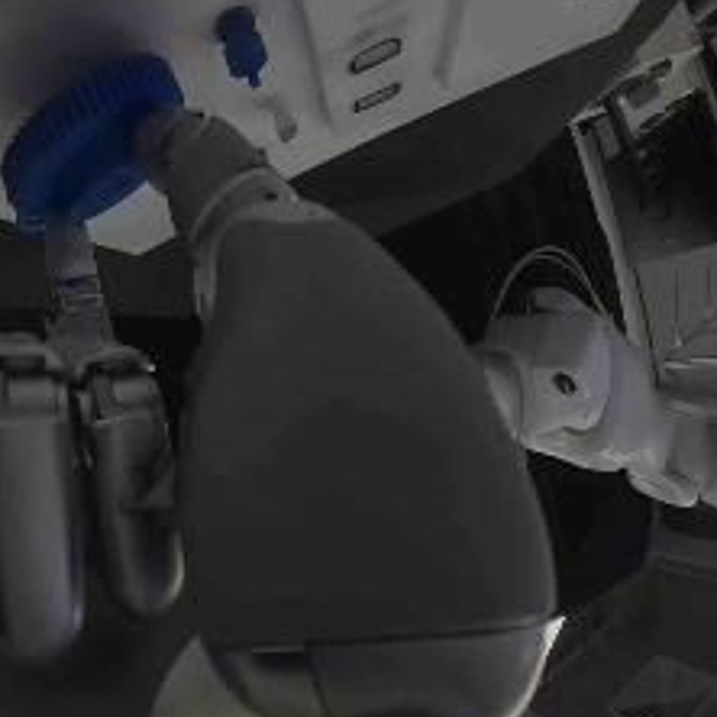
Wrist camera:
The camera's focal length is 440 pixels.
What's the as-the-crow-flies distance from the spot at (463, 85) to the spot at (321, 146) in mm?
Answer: Roughly 95 mm.
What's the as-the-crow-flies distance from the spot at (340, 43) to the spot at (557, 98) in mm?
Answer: Roughly 312 mm.
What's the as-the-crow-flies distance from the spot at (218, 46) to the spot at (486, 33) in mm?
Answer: Roughly 133 mm.
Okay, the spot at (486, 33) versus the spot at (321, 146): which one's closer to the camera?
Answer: The spot at (486, 33).
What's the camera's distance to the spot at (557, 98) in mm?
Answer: Roughly 373 mm.
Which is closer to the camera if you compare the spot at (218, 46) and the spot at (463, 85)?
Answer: The spot at (218, 46).
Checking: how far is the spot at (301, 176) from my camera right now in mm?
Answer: Roughly 287 mm.
